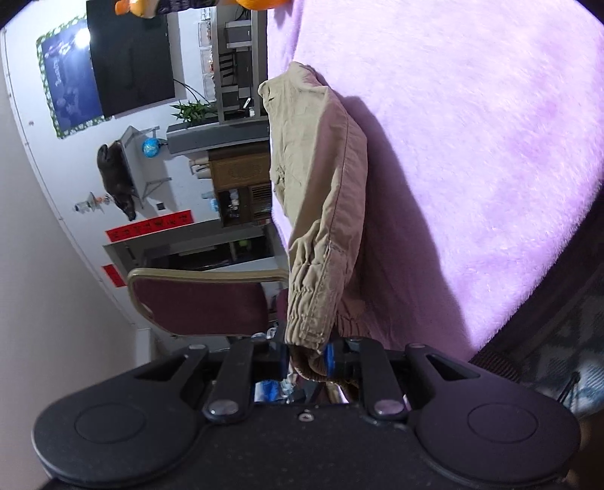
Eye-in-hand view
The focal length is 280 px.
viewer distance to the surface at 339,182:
16 cm
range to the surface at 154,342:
409 cm
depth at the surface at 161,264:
368 cm
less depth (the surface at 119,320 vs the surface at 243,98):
the surface at 243,98
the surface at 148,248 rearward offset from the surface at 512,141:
318 cm
